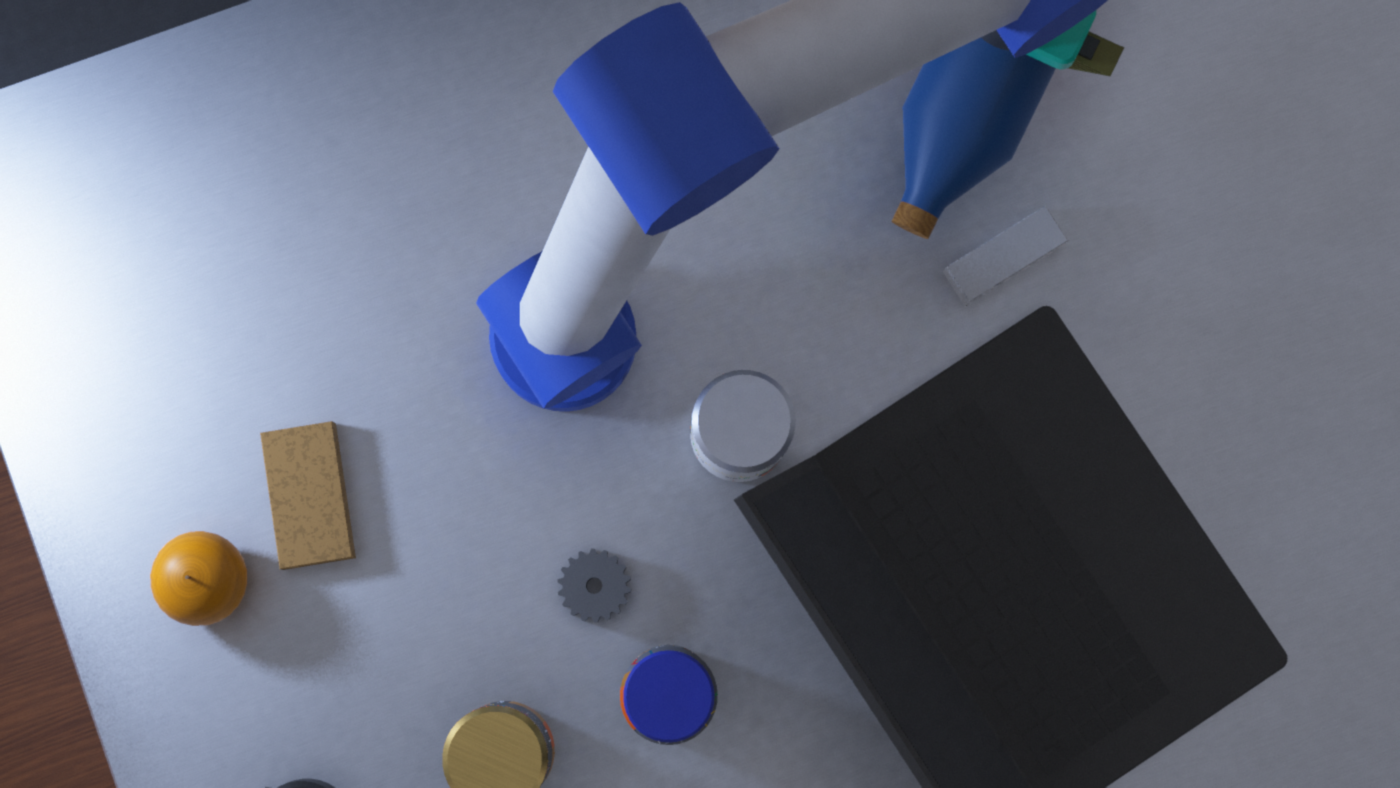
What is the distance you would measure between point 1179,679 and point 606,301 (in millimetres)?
557

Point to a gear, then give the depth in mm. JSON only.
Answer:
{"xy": [581, 578], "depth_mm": 1663}

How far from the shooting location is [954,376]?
1694mm

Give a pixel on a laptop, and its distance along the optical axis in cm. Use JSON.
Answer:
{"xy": [1014, 574], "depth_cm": 167.9}

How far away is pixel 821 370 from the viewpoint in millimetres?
1705

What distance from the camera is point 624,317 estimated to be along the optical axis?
65.82 inches

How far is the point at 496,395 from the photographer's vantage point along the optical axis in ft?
5.575

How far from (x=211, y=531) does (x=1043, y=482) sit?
24.76 inches

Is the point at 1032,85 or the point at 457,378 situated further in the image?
the point at 457,378

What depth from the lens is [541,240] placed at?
1712mm

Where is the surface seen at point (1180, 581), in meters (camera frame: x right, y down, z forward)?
(0.362, 0.141, 1.681)

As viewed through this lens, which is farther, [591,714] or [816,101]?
[591,714]

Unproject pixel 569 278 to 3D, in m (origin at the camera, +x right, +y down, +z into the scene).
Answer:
(-0.082, -0.072, 1.398)

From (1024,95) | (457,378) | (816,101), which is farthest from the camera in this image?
(457,378)

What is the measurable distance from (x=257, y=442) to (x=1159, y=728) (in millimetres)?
712

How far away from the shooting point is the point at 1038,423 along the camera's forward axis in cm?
169.2

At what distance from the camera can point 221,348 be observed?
169.9cm

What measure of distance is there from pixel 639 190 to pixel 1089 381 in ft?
2.101

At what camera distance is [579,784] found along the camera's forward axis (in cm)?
167.0
